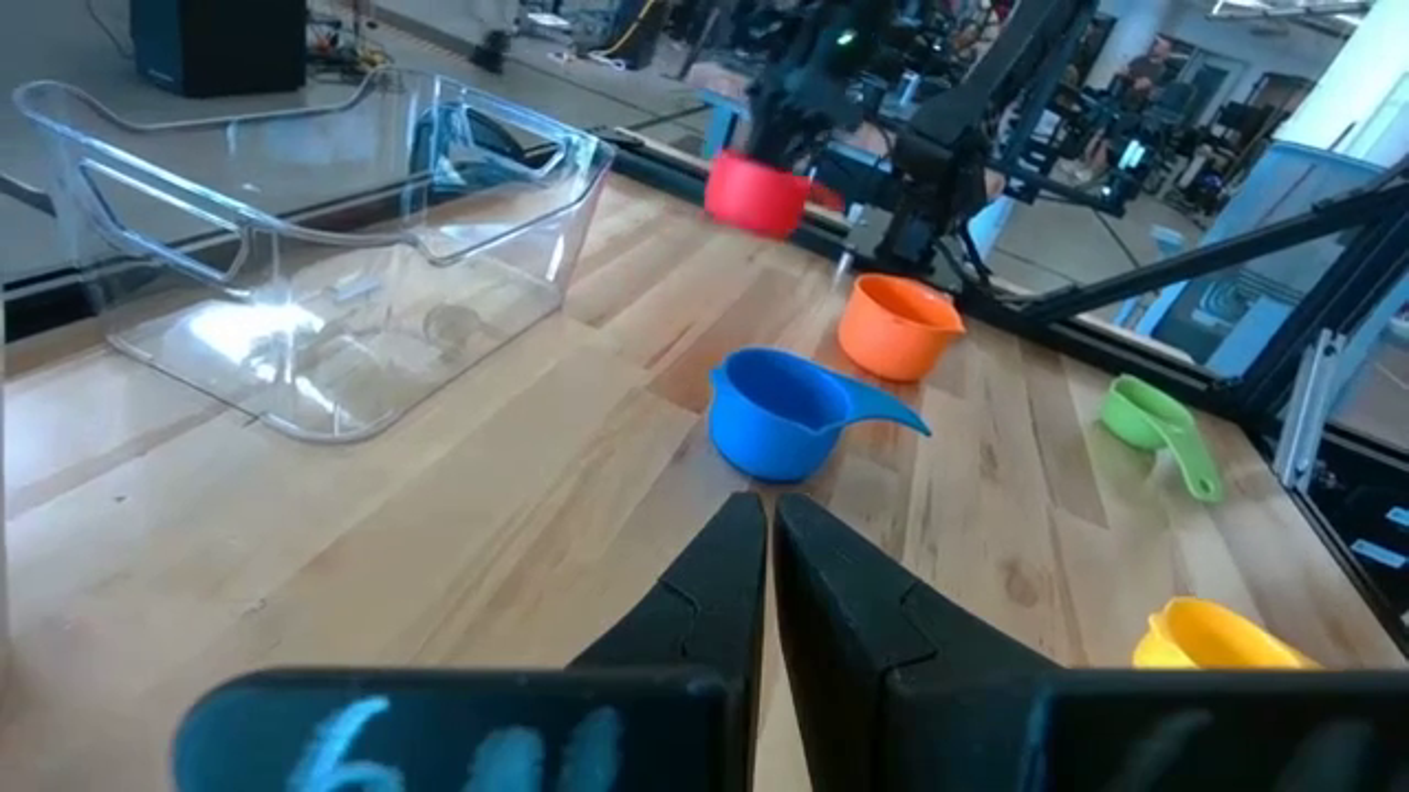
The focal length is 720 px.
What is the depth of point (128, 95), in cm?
275.4
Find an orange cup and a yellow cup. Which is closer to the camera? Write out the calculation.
Orange cup: at (903, 326), depth ≈ 50.5 cm
Yellow cup: at (1200, 636), depth ≈ 34.2 cm
Compare the depths: 34.2 < 50.5
Closer to the camera: yellow cup
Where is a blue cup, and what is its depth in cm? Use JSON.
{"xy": [771, 441], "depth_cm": 37.1}
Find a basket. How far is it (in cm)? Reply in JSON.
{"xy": [379, 216], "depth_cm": 50.5}
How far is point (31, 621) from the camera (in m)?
0.221
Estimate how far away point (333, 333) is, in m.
0.318
